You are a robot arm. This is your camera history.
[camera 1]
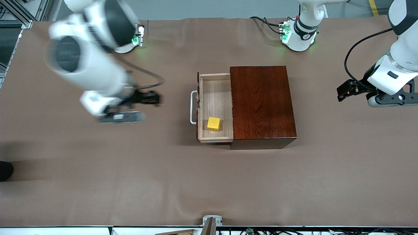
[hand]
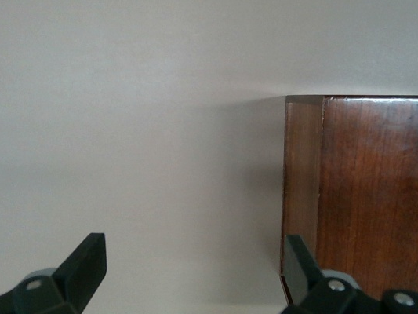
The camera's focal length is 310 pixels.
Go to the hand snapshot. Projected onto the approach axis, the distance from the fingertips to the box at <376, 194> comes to 0.178 m.
